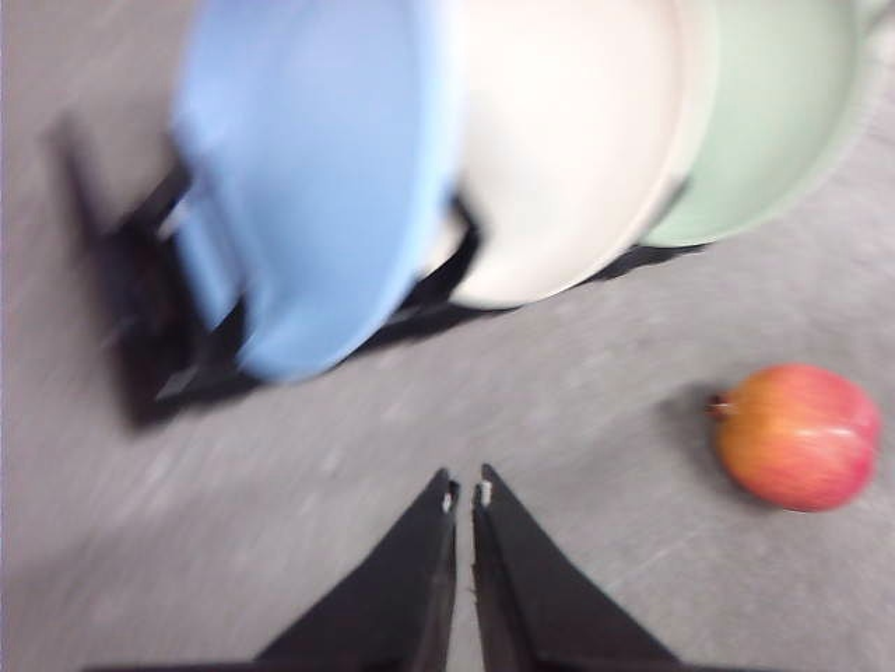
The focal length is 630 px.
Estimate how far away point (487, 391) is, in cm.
36.3
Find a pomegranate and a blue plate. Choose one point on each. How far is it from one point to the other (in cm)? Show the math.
Pomegranate: pixel (797, 437), depth ≈ 32.4 cm
Blue plate: pixel (315, 108), depth ≈ 29.5 cm
Difference in the image plane ≈ 28.5 cm
Depth difference = 32.4 - 29.5 = 2.9 cm
Straight-line distance = √(difference in the image plane² + depth difference²) = √(28.5² + 2.9²) = 28.6 cm
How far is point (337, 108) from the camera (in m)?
0.283
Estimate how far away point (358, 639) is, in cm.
7.2
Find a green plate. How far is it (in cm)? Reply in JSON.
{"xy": [800, 59], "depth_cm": 39.1}
